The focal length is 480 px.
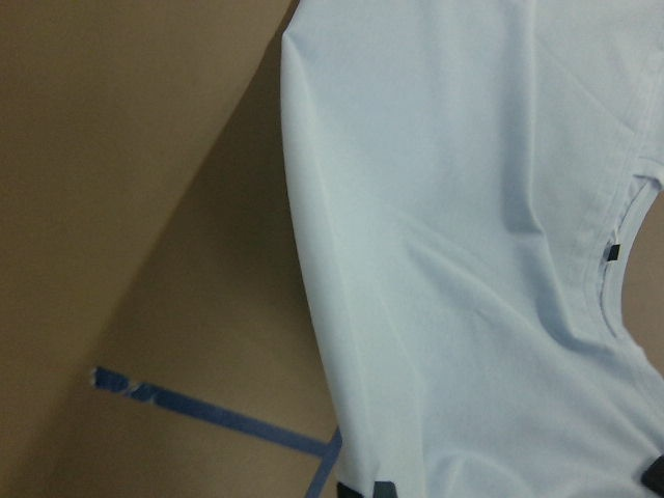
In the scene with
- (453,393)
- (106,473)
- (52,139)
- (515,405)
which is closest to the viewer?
(52,139)

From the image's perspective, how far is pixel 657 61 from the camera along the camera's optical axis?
422 millimetres

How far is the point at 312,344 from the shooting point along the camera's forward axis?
300mm

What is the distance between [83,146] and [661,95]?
465 millimetres

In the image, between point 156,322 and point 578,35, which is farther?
point 578,35

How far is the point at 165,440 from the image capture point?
0.876ft

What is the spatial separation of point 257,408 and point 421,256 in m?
0.142

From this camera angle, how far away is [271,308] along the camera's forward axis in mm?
287

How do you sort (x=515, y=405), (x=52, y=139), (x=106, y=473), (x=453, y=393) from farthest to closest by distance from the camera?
(x=515, y=405)
(x=453, y=393)
(x=106, y=473)
(x=52, y=139)

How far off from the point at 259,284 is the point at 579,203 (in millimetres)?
276

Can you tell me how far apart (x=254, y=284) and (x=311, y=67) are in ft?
0.428

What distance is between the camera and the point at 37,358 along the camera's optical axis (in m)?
0.236

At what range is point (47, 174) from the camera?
231 millimetres

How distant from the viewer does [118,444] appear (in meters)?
0.256

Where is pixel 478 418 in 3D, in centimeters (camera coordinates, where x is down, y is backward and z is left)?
(12.0, -34.8, -10.5)

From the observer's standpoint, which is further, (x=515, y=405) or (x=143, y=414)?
(x=515, y=405)

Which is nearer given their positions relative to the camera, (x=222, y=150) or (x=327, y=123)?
(x=222, y=150)

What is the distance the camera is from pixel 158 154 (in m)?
0.252

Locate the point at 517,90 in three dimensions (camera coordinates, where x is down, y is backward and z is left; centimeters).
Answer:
(-11.7, -35.0, -13.4)

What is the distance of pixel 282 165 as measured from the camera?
11.08 inches

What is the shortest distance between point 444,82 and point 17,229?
264 millimetres

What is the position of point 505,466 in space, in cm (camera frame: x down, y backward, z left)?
(15.9, -35.6, -12.8)

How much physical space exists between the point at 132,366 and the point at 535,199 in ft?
0.993
